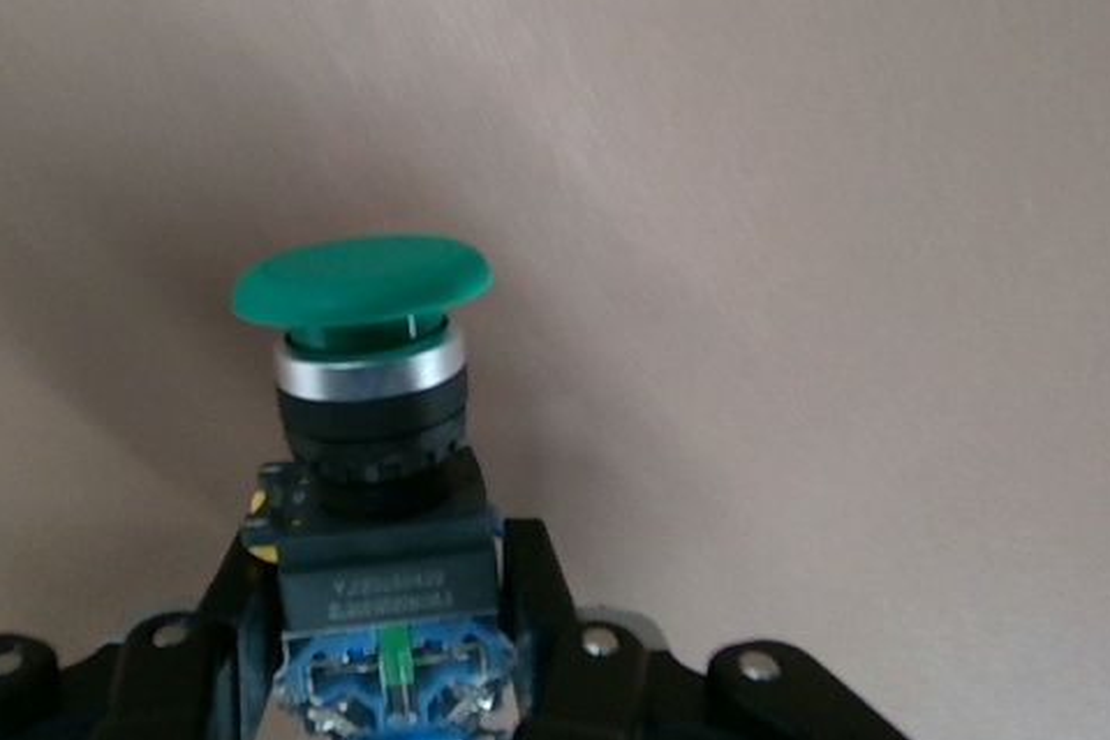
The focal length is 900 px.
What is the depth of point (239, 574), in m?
0.136
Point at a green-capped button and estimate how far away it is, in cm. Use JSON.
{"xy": [361, 292], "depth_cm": 13.2}
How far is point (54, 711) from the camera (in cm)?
10.9
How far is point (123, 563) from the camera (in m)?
0.180
